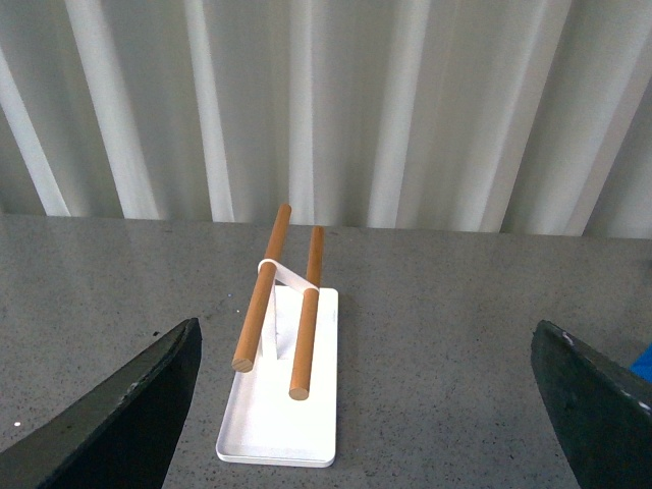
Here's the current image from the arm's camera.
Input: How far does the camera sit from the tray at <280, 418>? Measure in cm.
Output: Around 38.3cm.
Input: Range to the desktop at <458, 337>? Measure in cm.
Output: Around 49.1cm.
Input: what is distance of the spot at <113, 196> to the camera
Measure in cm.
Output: Around 71.8cm.
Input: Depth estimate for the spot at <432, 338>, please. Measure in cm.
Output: Around 48.7cm.
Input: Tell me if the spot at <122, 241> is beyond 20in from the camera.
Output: Yes.
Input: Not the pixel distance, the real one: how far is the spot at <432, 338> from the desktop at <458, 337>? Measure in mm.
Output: Around 33mm.
